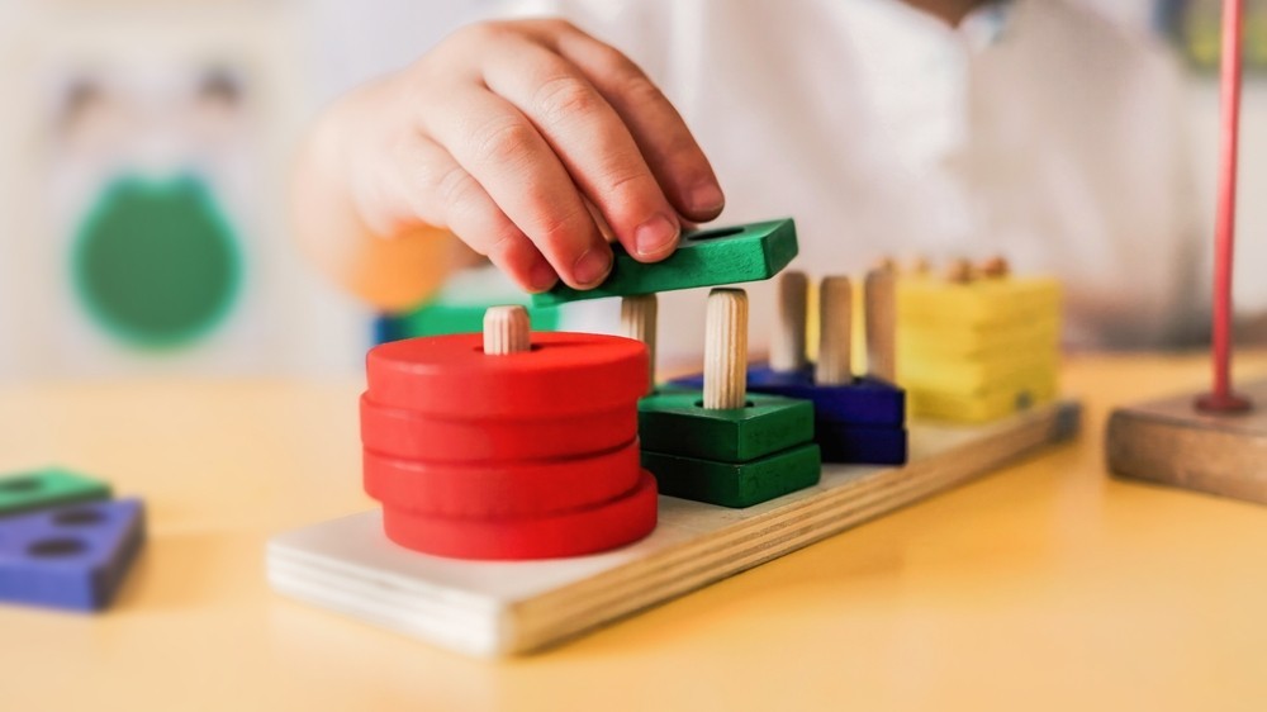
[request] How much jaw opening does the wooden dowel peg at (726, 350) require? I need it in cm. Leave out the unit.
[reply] 1.1
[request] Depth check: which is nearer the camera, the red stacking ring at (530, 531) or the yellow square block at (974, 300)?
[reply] red stacking ring
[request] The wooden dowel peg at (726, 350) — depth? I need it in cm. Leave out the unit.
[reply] 45.1
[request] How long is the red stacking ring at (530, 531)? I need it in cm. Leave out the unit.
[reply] 6.1
